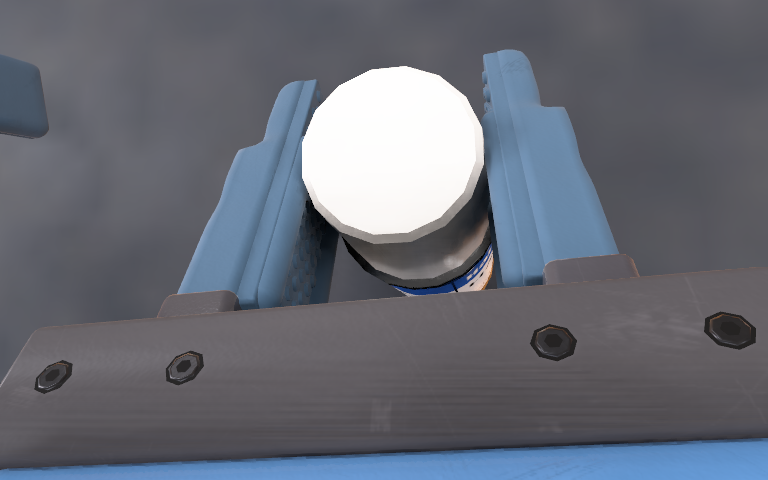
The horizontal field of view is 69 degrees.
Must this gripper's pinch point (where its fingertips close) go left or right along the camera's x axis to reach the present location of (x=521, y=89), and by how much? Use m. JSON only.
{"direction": "right", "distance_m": 0.023}

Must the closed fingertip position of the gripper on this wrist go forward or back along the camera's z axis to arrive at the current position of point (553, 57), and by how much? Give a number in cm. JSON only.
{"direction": "forward", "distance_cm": 12.4}

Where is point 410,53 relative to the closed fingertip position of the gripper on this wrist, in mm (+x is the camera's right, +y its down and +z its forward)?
(7, -62, 138)

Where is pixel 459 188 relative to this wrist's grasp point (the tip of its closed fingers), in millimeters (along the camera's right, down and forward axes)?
(8, 24, -46)

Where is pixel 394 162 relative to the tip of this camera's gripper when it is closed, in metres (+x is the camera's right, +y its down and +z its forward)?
(-0.004, 0.019, -0.043)

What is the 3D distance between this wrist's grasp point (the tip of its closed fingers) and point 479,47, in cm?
15.2

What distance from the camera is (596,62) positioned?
270 millimetres

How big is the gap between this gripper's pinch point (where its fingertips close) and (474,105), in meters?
0.14

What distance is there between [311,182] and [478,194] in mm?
33

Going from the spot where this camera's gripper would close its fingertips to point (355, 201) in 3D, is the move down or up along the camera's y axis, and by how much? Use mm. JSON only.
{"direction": "down", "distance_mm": 26}

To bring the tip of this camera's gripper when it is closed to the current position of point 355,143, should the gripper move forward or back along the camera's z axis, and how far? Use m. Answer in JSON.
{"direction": "back", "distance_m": 0.041}

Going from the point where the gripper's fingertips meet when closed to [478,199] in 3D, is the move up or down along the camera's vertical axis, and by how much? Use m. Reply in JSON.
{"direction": "down", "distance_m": 0.025}

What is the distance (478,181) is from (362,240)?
0.03m

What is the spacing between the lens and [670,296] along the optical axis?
0.206ft

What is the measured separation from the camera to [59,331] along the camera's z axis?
77 millimetres

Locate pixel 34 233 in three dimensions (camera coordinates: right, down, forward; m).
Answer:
(-0.191, -0.004, 0.307)

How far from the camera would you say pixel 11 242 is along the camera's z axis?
308mm

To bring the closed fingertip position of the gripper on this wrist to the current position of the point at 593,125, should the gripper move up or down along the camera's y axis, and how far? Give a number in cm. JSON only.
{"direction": "up", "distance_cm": 2.0}

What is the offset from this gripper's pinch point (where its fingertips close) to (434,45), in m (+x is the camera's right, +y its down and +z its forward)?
(0.020, -0.065, 0.136)

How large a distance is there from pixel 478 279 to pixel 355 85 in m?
0.10
